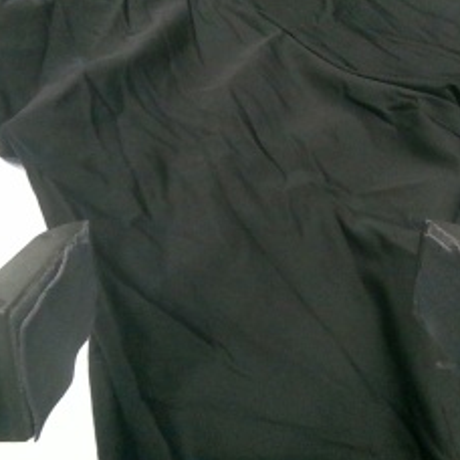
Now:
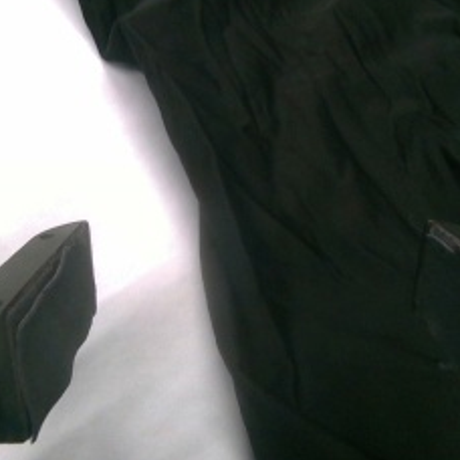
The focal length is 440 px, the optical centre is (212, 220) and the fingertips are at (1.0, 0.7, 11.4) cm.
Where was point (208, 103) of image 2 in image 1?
[95, 200]
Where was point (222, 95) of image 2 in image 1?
[111, 190]
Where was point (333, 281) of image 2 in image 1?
[225, 369]
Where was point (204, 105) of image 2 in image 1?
[91, 203]
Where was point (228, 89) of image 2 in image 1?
[118, 182]
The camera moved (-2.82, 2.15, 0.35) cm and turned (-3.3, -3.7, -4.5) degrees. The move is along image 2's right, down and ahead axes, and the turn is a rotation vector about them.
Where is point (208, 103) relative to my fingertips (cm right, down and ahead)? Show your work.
In image 1: (95, 200)
Lens distortion: small
Corrected for the turn = (95, 200) rotated by (3.3, 3.7, 4.5) degrees = (127, 167)
Parallax in x = 127 - 208 = -81 px
Pixels from centre = 127 - 212 = -85 px
Depth = (focal length * move right - pixels from centre * move ahead) / parallax = (440 * (-2.82) - (-85) * 0.35) / (-81) = (-1240.8 - (-29.75)) / (-81) = -1211.05 / (-81) = 15.0 cm
Right of the camera = (x - centre x) * depth / focal length = (208 - 212) * 15.0 / 440 = -0.1 cm
Down from the camera = (y - centre y) * depth / focal length = (103 - 220) * 15.0 / 440 = -4.0 cm
Offset = (right, down, depth) - fingertips = (-0.1, -4.0, 15.0) - (1.0, 0.7, 11.4) = (-1.1, -4.7, 3.6) cm
Between the fingers? no
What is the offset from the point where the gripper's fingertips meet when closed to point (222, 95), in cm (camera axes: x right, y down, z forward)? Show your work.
In image 1: (111, 190)
Lens distortion: small
Corrected for the turn = (111, 190) rotated by (3.3, 3.7, 4.5) degrees = (144, 158)
Parallax in x = 144 - 222 = -78 px
Pixels from centre = 144 - 212 = -68 px
Depth = (focal length * move right - pixels from centre * move ahead) / parallax = (440 * (-2.82) - (-68) * 0.35) / (-78) = (-1240.8 - (-23.8)) / (-78) = -1217 / (-78) = 15.6 cm
Right of the camera = (x - centre x) * depth / focal length = (222 - 212) * 15.6 / 440 = 0.4 cm
Down from the camera = (y - centre y) * depth / focal length = (95 - 220) * 15.6 / 440 = -4.4 cm
Offset = (right, down, depth) - fingertips = (0.4, -4.4, 15.6) - (1.0, 0.7, 11.4) = (-0.6, -5.1, 4.2) cm
Between the fingers? no
